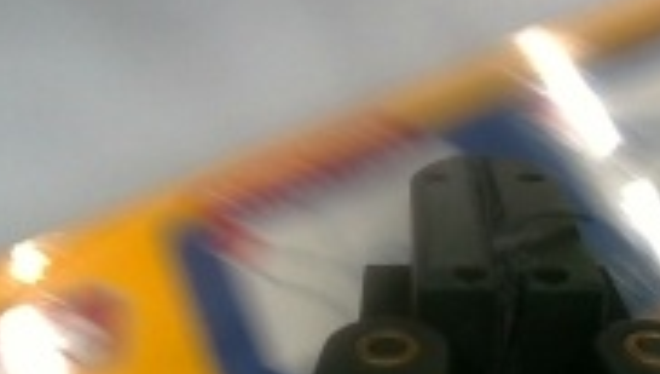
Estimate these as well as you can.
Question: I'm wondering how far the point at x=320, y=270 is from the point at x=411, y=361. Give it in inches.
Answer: 2.9 in

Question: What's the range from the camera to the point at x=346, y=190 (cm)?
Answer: I'd say 15.2 cm.

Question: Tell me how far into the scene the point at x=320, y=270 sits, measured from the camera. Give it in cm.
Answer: Estimated at 14.6 cm.

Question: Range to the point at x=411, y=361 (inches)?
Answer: It's about 2.8 in away.

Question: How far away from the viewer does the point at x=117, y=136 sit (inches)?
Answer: Looks like 7.2 in.

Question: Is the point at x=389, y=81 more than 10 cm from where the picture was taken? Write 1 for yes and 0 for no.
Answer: 1

